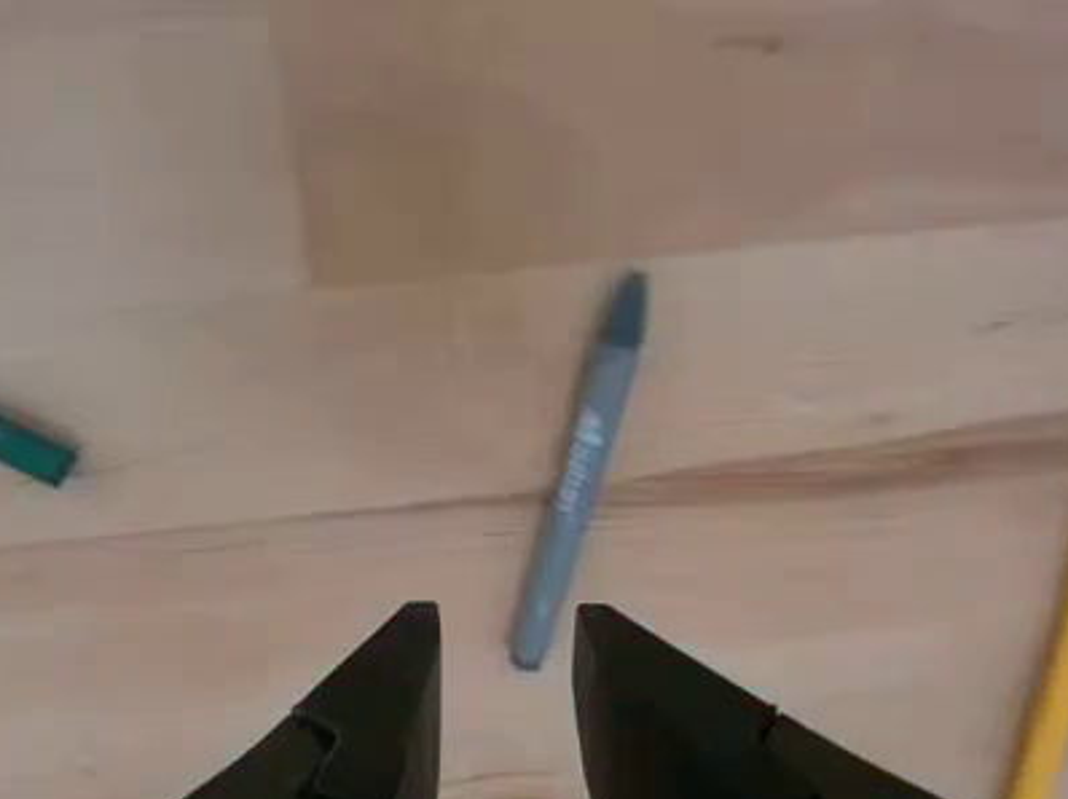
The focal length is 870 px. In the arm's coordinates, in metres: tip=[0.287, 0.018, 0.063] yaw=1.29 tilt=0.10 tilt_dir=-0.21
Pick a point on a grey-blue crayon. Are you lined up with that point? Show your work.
Grey-blue crayon: pixel (610, 374)
Going straight down, the gripper lands at: (483, 417)
Offset right in the picture ≈ 0.024 m
Offset up in the picture ≈ 0.010 m
Picture right, in the arm's axes = (cos(yaw), sin(yaw)) = (cos(1.29), sin(1.29)) = (0.277, 0.961)
Picture up, in the arm's axes = (-sin(yaw), cos(yaw)) = (-0.961, 0.277)
Move = offset right * picture right + offset up * picture up = 0.024 * (0.277, 0.961) + 0.010 * (-0.961, 0.277) = (-0.003, 0.026) m
New position = tip + move = (0.287, 0.018) + (-0.003, 0.026) = (0.284, 0.044) m
Distance to move = sqrt((-0.003)^2 + 0.026^2) = 0.026 m
Lined up (within 0.02 m)? 0.026 >= 0.02, so no
